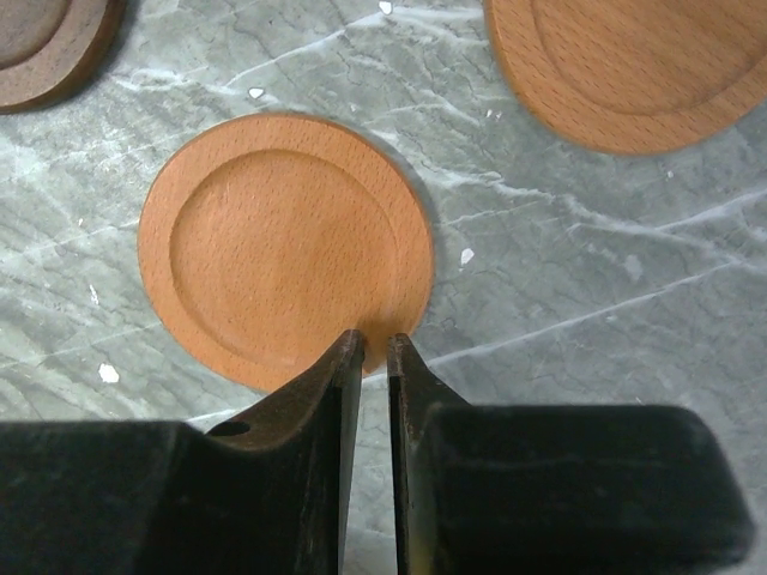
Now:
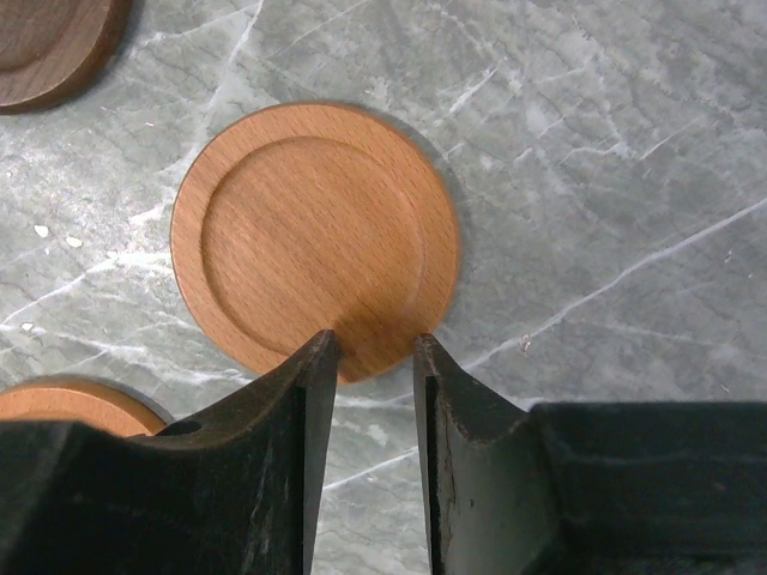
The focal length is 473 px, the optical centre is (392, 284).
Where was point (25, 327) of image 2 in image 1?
[254, 93]
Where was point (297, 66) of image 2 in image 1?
out of view
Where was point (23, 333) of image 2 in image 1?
[249, 101]
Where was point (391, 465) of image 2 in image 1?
[636, 304]
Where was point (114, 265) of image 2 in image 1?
[385, 20]
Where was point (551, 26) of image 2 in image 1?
out of view
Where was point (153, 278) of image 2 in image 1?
[431, 44]
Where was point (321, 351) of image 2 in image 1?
on the gripper
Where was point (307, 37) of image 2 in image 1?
out of view
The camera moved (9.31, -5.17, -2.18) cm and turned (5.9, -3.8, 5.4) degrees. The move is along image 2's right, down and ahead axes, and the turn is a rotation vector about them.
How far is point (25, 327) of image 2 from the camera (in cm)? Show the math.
Match in image 1: (254, 93)
Lens distortion: small
Corrected for the turn = (254, 93) rotated by (-5.9, 3.8, -5.4) degrees = (277, 162)
Parallax in x = 277 − 25 = 252 px
Pixels from centre = 277 − 392 = -115 px
Depth = (focal length × move right − pixels from centre × move ahead) / parallax = (473 × 9.31 − (-115) × (-2.18)) / 252 = (4403.63 − 250.7) / 252 = 4152.93 / 252 = 16.5 cm
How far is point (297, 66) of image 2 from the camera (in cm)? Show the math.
Match in image 1: out of view, so can't triangulate
Depth by eye ≈ 13.8 cm
